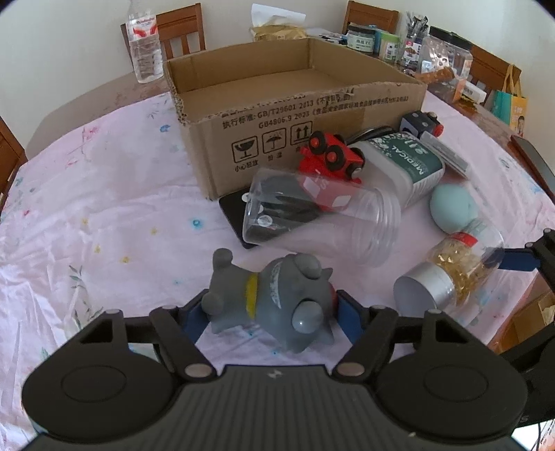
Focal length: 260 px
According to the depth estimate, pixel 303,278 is 12.4 cm from the camera.
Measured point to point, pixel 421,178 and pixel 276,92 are 23.1 cm apart.
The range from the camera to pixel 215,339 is 14.4 cm.
